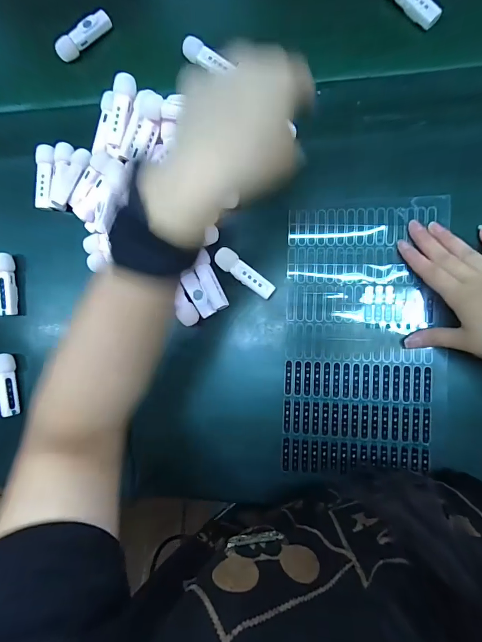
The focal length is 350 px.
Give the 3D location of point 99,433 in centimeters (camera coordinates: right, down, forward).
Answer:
(-9.1, 7.3, 22.6)

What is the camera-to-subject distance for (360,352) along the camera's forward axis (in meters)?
0.326

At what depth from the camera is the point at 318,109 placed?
33.8 centimetres

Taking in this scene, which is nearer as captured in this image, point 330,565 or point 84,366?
point 330,565

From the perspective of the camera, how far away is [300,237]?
0.336 m

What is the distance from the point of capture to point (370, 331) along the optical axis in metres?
0.325

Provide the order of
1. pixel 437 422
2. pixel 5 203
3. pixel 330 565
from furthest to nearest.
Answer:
pixel 5 203 → pixel 437 422 → pixel 330 565

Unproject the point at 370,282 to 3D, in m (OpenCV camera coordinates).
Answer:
(0.120, -0.036, 0.325)

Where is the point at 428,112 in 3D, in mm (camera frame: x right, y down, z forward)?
(172, -191, 322)

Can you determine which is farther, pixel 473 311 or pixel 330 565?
pixel 473 311

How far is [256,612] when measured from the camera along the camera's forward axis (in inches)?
6.32

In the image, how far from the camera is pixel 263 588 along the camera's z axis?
0.173m

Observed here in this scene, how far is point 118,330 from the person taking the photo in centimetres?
21.6

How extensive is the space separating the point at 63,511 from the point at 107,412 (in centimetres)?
5.9

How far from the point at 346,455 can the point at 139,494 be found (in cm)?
20.0

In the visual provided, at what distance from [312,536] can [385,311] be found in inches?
7.87

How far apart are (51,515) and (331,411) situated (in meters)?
0.234

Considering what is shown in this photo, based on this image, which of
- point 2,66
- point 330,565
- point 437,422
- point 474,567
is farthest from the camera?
point 2,66

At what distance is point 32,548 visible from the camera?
0.180 meters

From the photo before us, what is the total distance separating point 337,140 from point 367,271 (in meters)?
0.134

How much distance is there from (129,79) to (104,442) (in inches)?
12.76

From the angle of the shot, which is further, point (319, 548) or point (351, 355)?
point (351, 355)

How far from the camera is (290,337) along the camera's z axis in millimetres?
336
